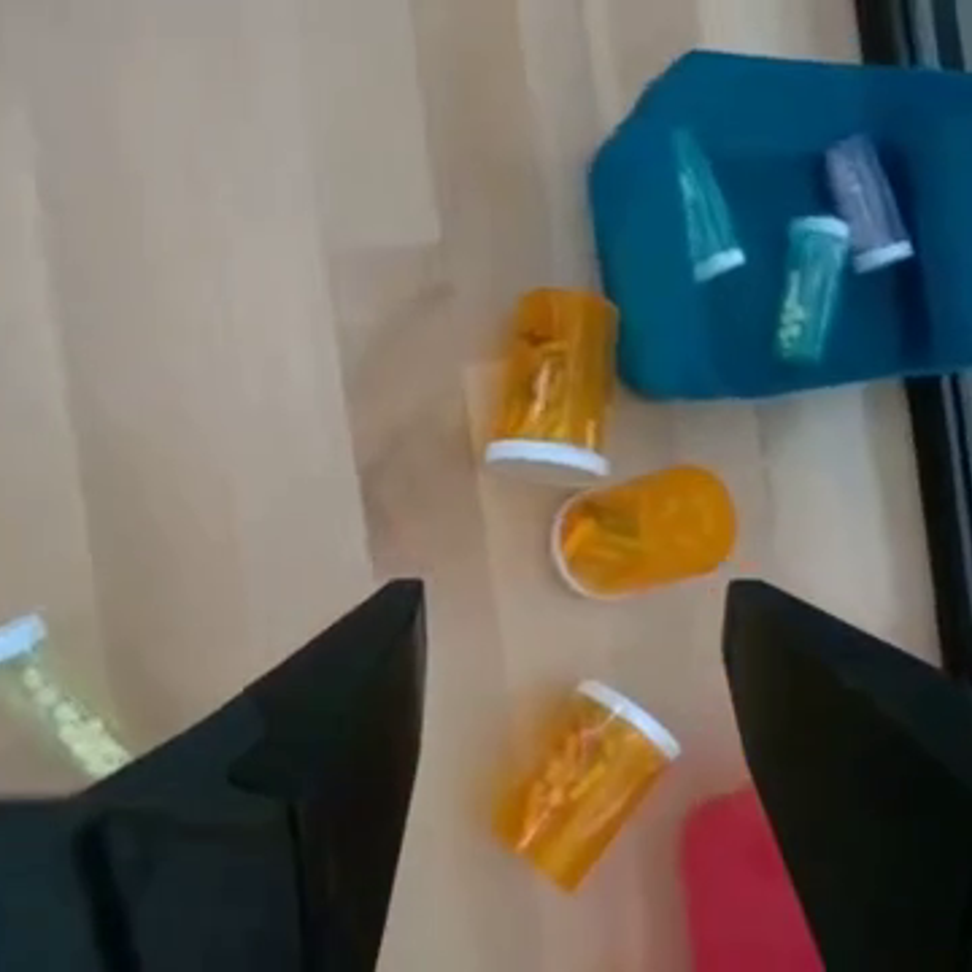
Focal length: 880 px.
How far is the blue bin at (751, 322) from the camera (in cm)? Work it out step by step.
Physical size ≈ 14.6 cm
Edges: (787, 64), (830, 385)
Size in the image = √((830 − 787)² + (385 − 64)²) = 324 px
Depth = focal length × physical size / size in the image = 880 × 14.6 / 324 = 39.7 cm
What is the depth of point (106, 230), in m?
0.29
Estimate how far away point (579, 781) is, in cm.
31.8
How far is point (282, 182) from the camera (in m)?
0.32
